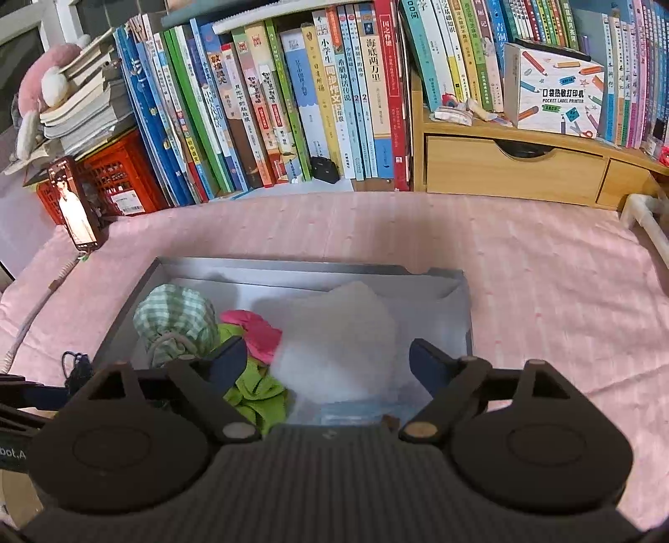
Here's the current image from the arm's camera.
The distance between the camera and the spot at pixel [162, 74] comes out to 0.29 metres.
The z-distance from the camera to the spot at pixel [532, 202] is 0.31 metres.
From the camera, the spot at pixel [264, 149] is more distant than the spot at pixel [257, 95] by 0.05 metres.
